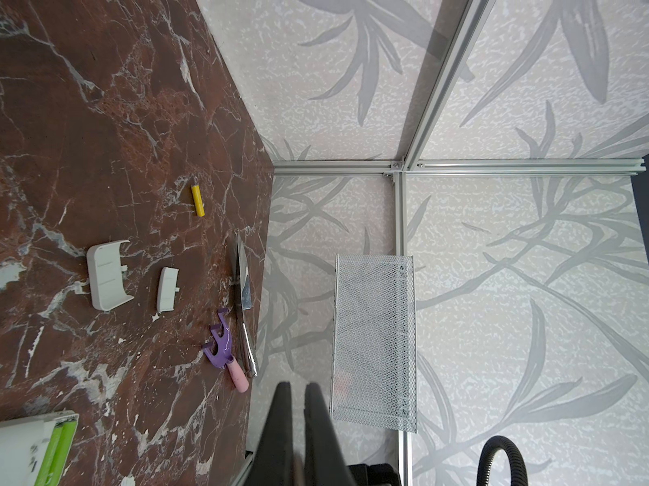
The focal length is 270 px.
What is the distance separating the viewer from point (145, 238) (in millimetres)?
281

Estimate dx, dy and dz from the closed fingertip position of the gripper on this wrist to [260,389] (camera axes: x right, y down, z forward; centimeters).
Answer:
(-16.2, 30.8, 61.2)

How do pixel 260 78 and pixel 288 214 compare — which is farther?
pixel 288 214

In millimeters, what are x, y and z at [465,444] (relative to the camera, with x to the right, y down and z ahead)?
(321, 434, 662)

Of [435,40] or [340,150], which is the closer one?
[435,40]

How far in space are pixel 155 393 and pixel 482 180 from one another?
2.848ft

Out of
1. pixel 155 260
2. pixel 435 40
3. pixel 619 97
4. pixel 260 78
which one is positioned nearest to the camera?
pixel 155 260

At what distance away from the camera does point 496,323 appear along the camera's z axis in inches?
28.24

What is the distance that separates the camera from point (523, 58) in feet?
1.632

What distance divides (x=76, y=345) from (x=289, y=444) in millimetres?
243

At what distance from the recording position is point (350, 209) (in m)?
0.804

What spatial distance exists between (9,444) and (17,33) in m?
0.244

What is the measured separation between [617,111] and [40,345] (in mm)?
965

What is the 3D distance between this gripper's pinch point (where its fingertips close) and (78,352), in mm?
230

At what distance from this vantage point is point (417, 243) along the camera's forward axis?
0.771m

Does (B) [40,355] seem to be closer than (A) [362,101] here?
Yes

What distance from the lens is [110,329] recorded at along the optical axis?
241mm

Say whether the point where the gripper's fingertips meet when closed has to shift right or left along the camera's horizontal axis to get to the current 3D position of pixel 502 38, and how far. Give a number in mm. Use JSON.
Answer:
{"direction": "right", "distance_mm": 293}

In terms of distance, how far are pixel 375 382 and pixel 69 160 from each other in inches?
26.69

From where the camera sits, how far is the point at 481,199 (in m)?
0.788

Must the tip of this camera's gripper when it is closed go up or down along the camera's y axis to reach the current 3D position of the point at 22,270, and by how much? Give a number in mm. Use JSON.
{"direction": "up", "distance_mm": 33}

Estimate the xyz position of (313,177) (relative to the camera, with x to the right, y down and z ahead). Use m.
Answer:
(-0.037, -0.187, 0.831)

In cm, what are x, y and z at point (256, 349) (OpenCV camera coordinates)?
(-18.8, 26.9, 72.7)

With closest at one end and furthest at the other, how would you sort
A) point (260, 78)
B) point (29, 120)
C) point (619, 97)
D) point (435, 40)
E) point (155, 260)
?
1. point (29, 120)
2. point (155, 260)
3. point (435, 40)
4. point (260, 78)
5. point (619, 97)

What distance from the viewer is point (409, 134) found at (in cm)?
69.6

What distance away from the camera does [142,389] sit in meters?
0.286
